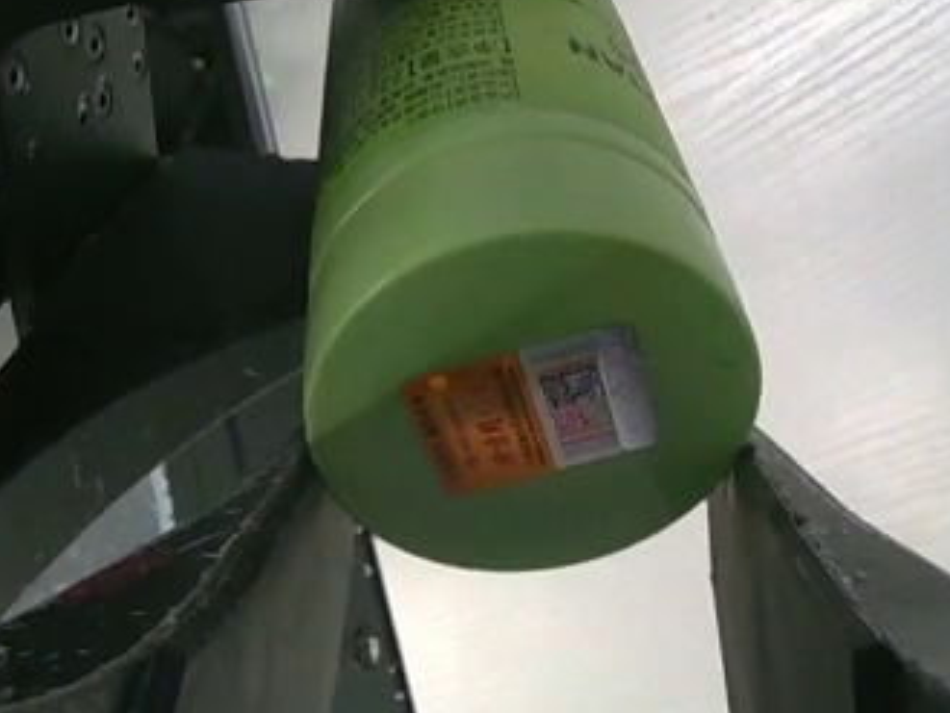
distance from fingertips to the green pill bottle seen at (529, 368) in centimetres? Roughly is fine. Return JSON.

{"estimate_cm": 4}

